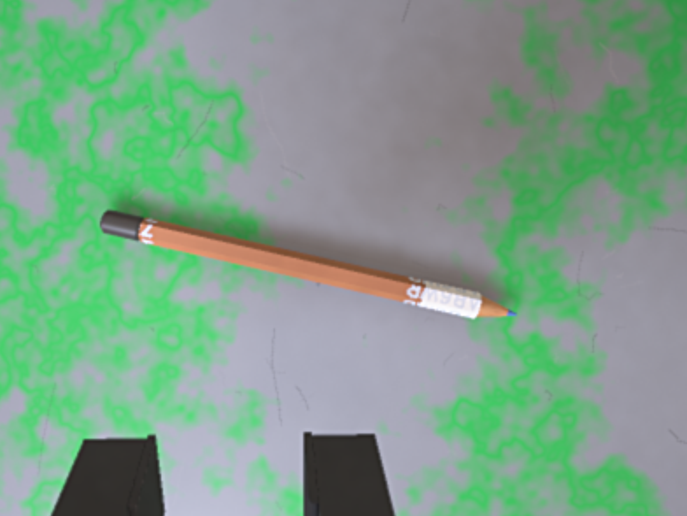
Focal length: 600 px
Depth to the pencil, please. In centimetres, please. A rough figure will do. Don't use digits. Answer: Eighteen centimetres.
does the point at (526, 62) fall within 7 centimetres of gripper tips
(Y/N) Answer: N.
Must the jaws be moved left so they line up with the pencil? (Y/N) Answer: N.
